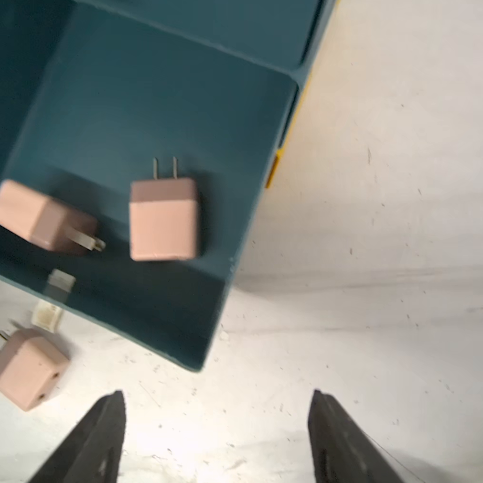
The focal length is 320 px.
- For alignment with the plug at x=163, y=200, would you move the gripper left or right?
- That's left.
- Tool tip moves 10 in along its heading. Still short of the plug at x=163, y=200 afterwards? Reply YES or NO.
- NO.
